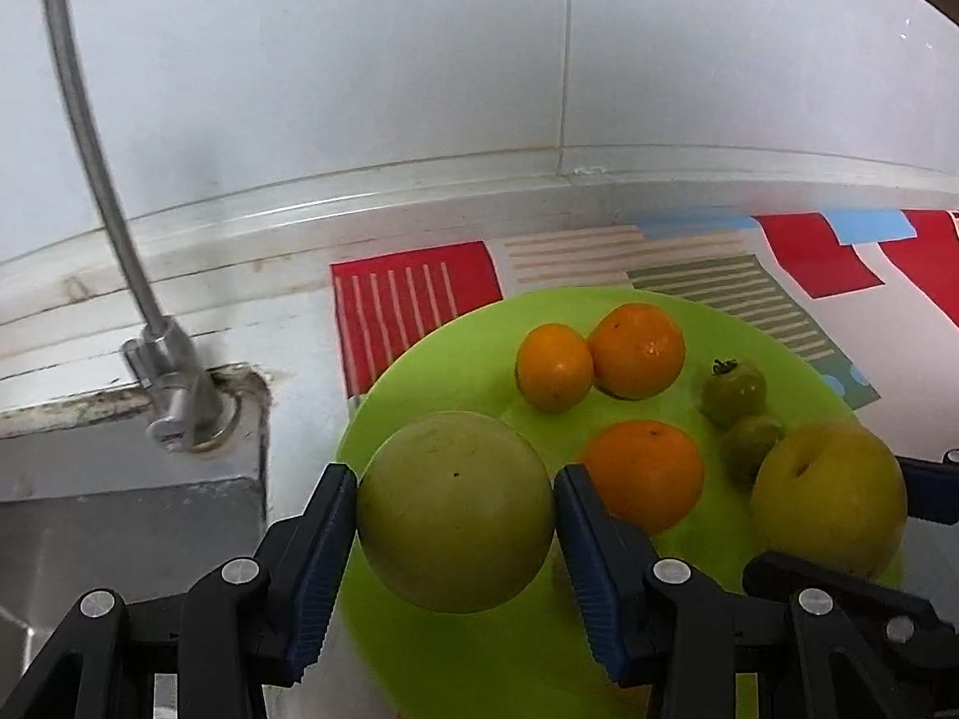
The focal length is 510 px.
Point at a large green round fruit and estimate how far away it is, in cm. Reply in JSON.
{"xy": [453, 506], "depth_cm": 9.9}
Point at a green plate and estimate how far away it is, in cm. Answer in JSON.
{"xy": [503, 692], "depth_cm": 11.6}
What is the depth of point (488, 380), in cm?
20.7
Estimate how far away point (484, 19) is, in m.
0.221
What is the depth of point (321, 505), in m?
0.098
